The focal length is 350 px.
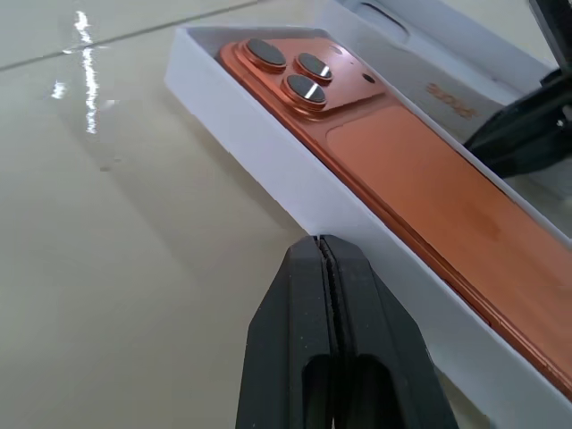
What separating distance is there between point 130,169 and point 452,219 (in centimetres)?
10.6

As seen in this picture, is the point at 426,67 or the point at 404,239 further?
the point at 426,67

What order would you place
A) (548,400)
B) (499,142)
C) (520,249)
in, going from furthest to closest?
(499,142) > (520,249) > (548,400)

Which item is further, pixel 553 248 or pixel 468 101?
pixel 468 101

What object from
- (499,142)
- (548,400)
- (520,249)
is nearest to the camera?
(548,400)

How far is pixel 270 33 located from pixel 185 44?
3.9cm

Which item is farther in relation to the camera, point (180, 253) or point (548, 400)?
point (180, 253)

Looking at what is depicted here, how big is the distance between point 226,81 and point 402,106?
0.243ft

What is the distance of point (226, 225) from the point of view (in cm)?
11.9

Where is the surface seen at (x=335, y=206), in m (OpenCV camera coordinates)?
(0.013, -0.003, 0.094)

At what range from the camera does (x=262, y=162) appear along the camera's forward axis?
10.5 cm

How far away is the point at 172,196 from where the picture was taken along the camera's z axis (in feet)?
0.39

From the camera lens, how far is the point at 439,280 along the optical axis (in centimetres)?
8.6

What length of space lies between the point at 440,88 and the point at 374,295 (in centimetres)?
16.6

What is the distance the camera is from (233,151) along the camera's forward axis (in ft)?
0.36

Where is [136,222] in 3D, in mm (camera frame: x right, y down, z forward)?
(-47, 2, 110)

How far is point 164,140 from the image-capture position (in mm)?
132

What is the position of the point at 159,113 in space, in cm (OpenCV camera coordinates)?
(-5.1, -4.2, 14.0)

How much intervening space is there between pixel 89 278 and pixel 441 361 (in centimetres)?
9.8

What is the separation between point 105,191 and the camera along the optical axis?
0.370 ft

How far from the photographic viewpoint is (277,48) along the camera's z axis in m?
0.12

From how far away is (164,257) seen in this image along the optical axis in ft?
0.35

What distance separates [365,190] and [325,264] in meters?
0.03
